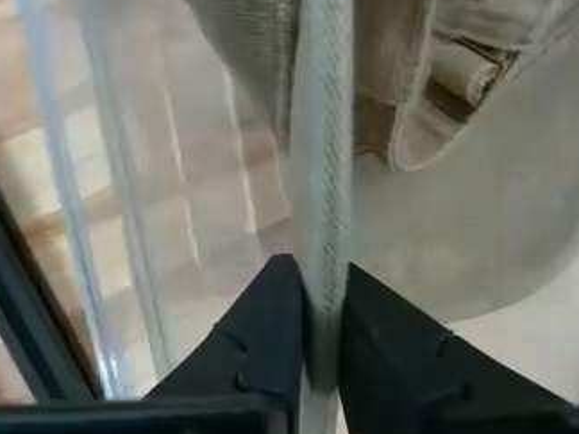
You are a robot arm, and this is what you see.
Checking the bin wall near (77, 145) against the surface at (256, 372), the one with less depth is the surface at (256, 372).
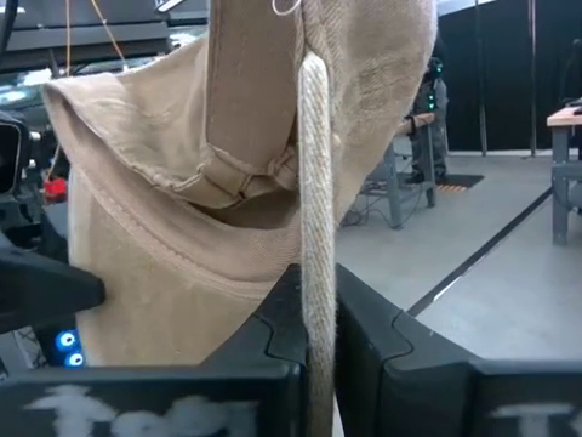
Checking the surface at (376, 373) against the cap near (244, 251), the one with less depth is the surface at (376, 373).
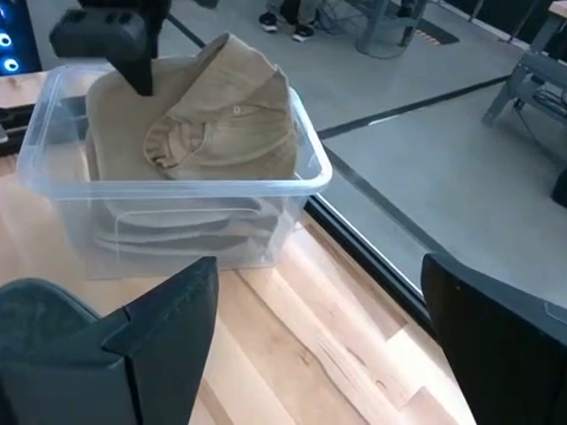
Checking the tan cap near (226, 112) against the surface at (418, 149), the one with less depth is the tan cap near (226, 112).
